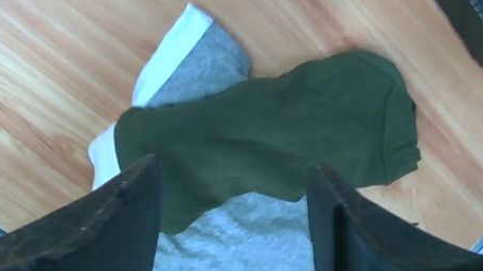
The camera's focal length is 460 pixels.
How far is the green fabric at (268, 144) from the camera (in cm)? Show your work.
True span ~ 8.2 cm
Opposite edges: (252, 79), (283, 199)
Span in the image = sqrt((283 - 252)**2 + (199 - 79)**2) = 124 px
Depth = focal length * true span / span in the image = 460 * 8.2 / 124 = 30.4 cm
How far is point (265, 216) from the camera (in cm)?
31.1
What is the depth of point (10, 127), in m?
0.295
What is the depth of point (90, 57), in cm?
29.2
